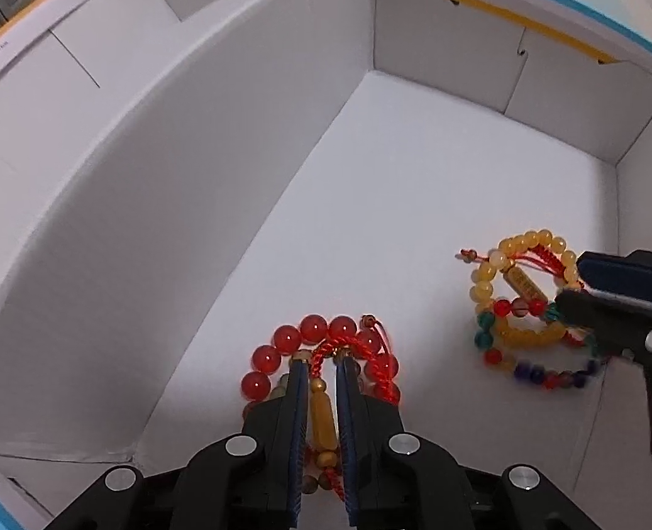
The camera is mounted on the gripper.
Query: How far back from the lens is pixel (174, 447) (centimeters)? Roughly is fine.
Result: 17 centimetres
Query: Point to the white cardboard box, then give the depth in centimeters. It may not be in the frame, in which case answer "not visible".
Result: (172, 220), 14 centimetres
